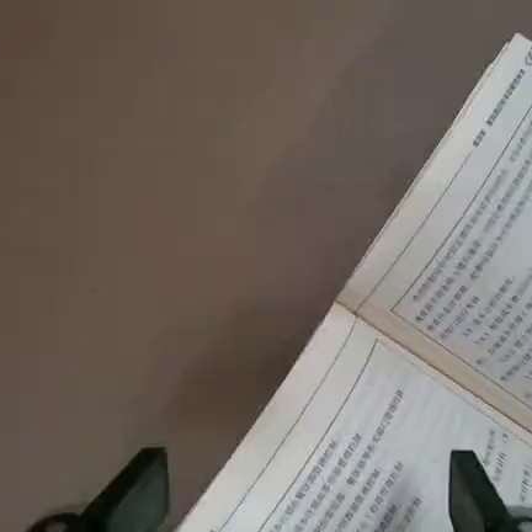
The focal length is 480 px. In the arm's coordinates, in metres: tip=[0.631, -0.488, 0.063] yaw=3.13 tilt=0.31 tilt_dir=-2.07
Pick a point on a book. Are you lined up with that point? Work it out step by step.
Book: at (530, 319)
Spot straight below the gripper: (306, 446)
Gap right in the image ≈ 0.097 m
Gap up in the image ≈ 0.051 m
Image right, in the arm's axes = (cos(yaw), sin(yaw)) = (cos(3.13), sin(3.13)) = (-1.000, 0.012)
Image up, in the arm's axes = (-sin(yaw), cos(yaw)) = (-0.012, -1.000)
Move = gap right * image right + gap up * image up = 0.097 * (-1.000, 0.012) + 0.051 * (-0.012, -1.000) = (-0.098, -0.050) m
Target = tip + move = (0.631, -0.488) + (-0.098, -0.050) = (0.533, -0.538) m
Length of the move = sqrt((-0.098)^2 + (-0.050)^2) = 0.110 m
Lined up (within 0.02 m)? 0.110 >= 0.02, so no
